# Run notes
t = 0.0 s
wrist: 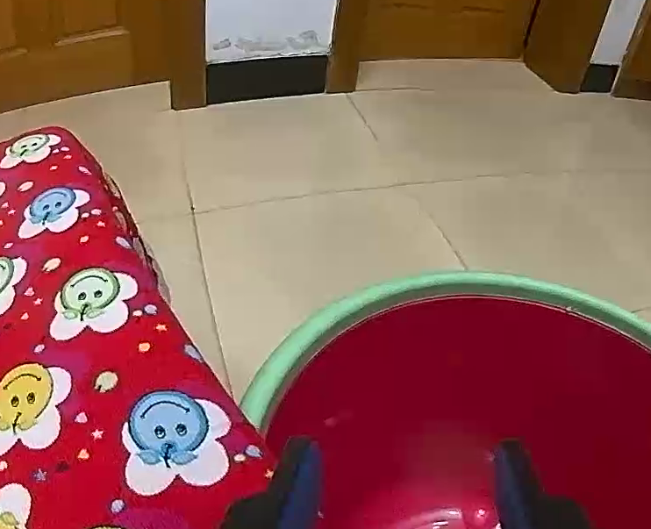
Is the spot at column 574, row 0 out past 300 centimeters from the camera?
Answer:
No
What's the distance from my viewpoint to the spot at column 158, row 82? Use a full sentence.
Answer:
The camera is separated from the spot at column 158, row 82 by 157 centimeters.
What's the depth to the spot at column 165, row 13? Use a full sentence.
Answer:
The estimated depth of the spot at column 165, row 13 from the camera is 141 centimeters.
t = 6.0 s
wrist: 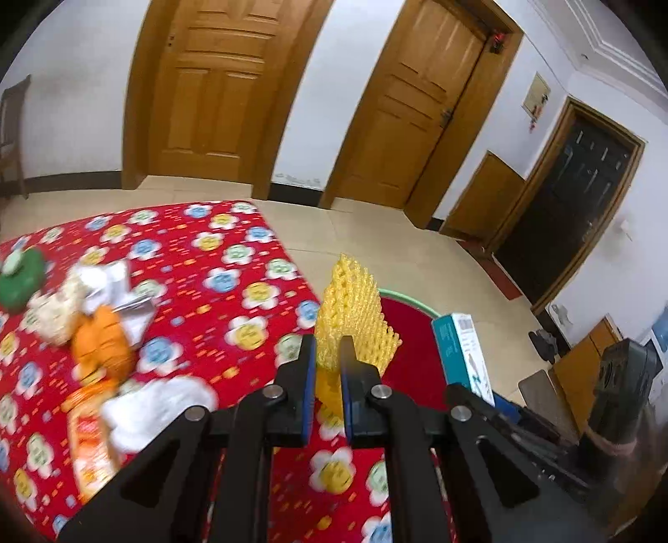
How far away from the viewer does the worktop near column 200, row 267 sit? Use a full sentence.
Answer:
Seen from the camera, the worktop near column 200, row 267 lies at a depth of 27 centimeters.
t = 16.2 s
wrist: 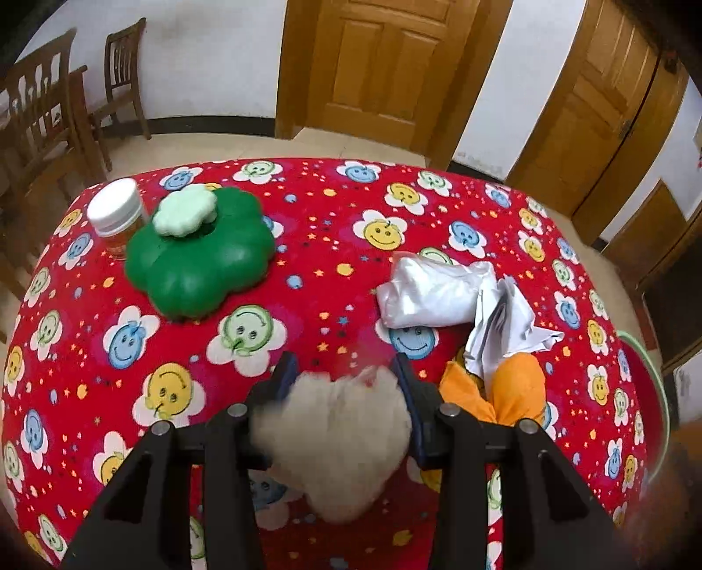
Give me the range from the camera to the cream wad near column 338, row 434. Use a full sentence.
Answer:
Measured from the camera, the cream wad near column 338, row 434 is 8 centimeters away.
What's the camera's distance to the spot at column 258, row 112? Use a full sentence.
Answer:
From the lens, the spot at column 258, row 112 is about 120 centimeters away.
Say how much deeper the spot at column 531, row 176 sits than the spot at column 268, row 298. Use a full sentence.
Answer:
From the viewpoint, the spot at column 531, row 176 is farther than the spot at column 268, row 298 by approximately 126 centimeters.
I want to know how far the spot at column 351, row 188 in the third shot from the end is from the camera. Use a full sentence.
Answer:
The spot at column 351, row 188 in the third shot from the end has a depth from the camera of 123 centimeters.
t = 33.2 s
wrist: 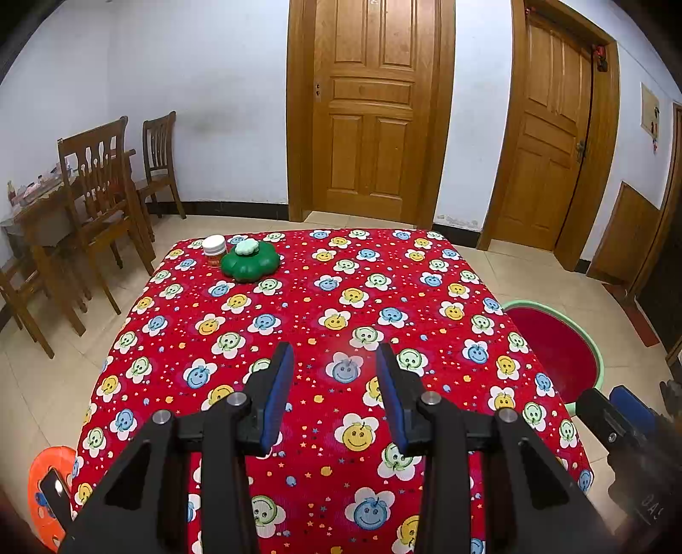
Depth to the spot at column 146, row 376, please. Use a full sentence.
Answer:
The camera sees the spot at column 146, row 376 at a depth of 23 centimeters.
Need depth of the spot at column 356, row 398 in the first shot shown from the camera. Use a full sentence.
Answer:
Seen from the camera, the spot at column 356, row 398 in the first shot shown lies at a depth of 29 centimeters.
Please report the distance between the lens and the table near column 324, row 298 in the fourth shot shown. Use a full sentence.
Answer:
The camera is separated from the table near column 324, row 298 in the fourth shot shown by 35 centimeters.
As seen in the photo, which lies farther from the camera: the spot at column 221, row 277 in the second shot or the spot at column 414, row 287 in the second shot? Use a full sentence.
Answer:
Of the spot at column 221, row 277 in the second shot and the spot at column 414, row 287 in the second shot, the one sitting further away is the spot at column 414, row 287 in the second shot.
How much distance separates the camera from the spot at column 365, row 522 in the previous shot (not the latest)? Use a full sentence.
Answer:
The camera depth at the spot at column 365, row 522 in the previous shot (not the latest) is 8 centimeters.
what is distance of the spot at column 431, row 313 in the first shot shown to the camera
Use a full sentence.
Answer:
The spot at column 431, row 313 in the first shot shown lies at roughly 28 centimeters from the camera.
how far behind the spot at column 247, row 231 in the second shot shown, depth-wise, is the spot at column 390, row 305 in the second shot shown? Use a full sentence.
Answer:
The spot at column 390, row 305 in the second shot shown is farther from the camera than the spot at column 247, row 231 in the second shot shown by 7 centimeters.
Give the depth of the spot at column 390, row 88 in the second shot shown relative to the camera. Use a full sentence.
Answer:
The spot at column 390, row 88 in the second shot shown lies at roughly 137 centimeters from the camera.
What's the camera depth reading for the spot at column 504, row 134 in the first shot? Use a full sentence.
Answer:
The z-distance from the camera to the spot at column 504, row 134 in the first shot is 150 centimeters.
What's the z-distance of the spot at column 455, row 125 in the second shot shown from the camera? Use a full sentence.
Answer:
From the lens, the spot at column 455, row 125 in the second shot shown is about 161 centimeters away.
